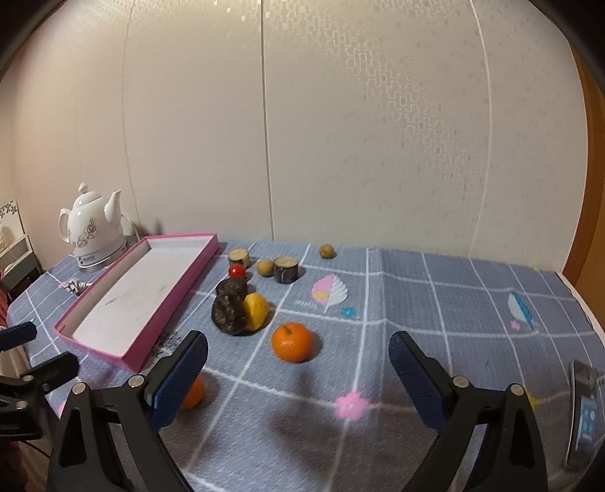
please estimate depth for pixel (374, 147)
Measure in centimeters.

32.9cm, roughly.

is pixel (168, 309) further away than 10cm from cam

Yes.

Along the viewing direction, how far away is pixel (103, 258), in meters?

Looks like 0.393m.

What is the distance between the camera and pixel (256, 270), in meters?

That's 0.362m.

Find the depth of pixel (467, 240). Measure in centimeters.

Depth: 35.8cm.

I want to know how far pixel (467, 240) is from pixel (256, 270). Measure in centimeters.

Roughly 39.2cm.

